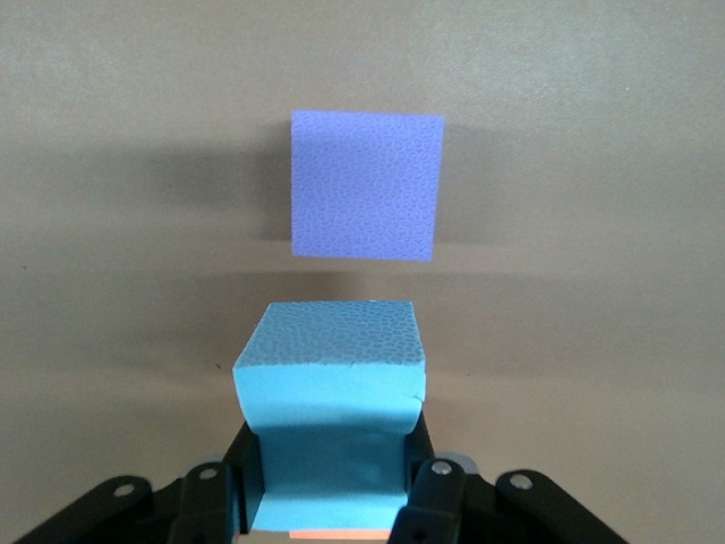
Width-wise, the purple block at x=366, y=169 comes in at 5.9 centimetres.
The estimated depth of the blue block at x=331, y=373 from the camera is 13.0 centimetres.
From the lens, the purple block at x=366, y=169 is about 17.6 centimetres away.
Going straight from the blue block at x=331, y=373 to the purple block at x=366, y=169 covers 8.6 centimetres.
